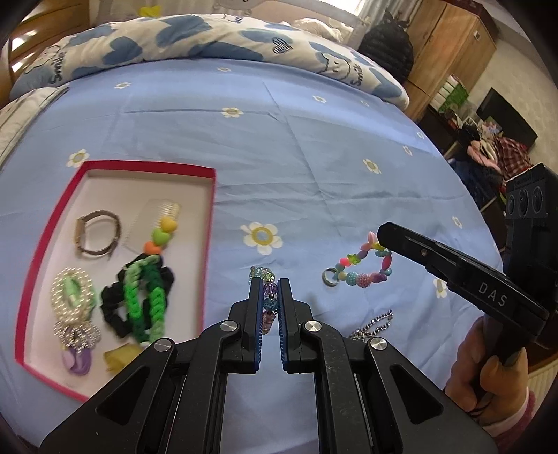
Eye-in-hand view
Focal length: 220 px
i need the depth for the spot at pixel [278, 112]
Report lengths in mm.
Its depth is about 460mm.

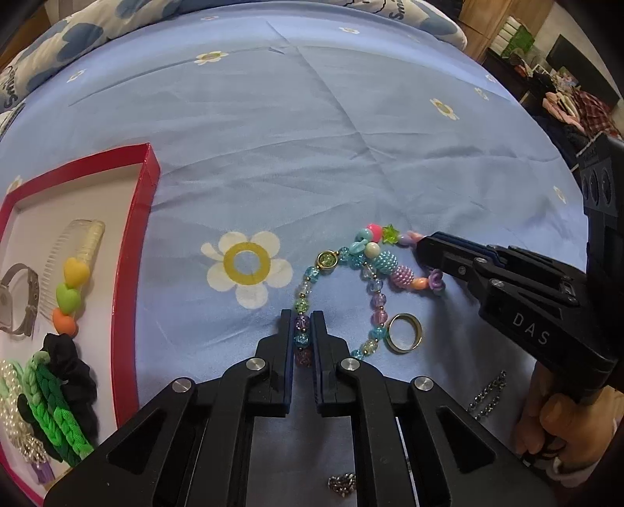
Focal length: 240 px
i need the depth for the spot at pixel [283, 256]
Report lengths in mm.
Its depth is about 138mm.

